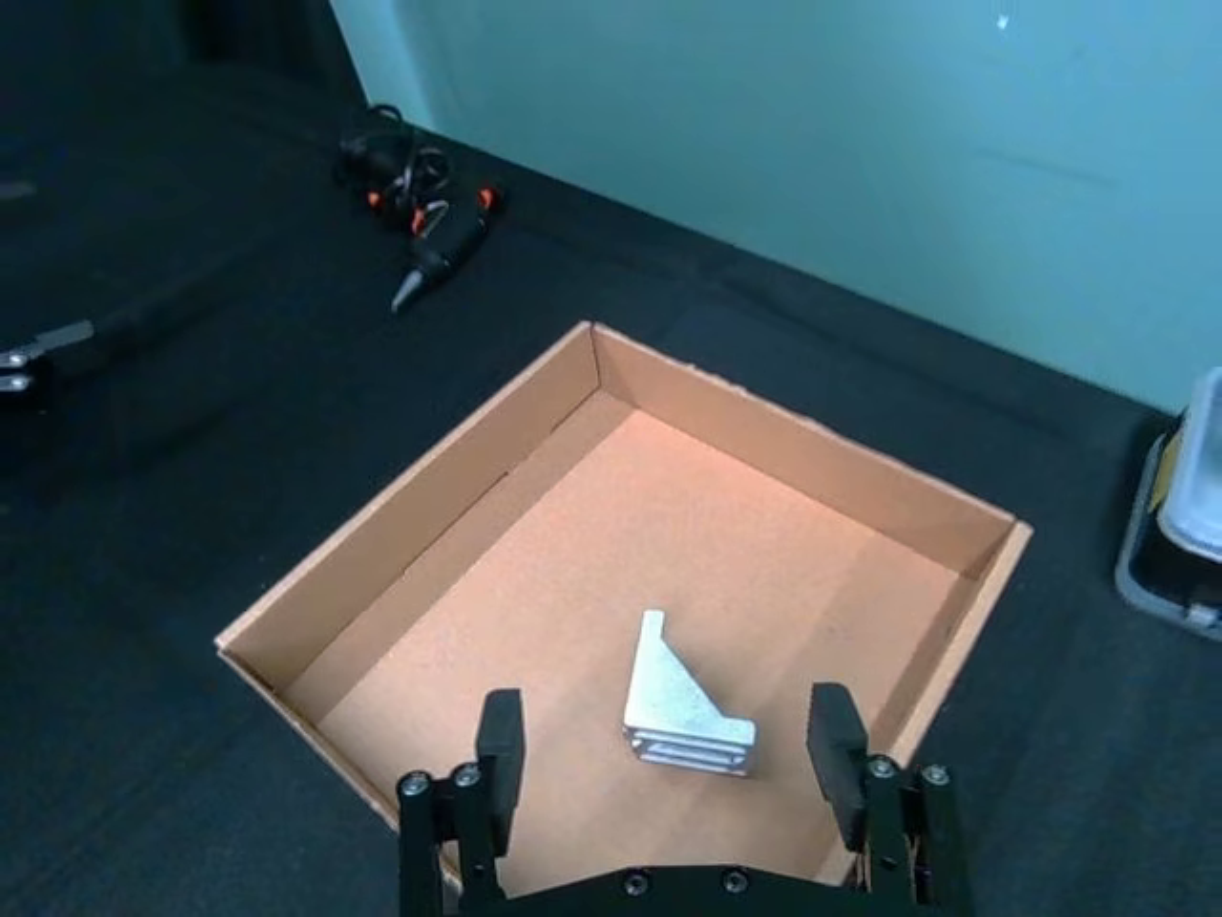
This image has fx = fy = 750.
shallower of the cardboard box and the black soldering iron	The cardboard box
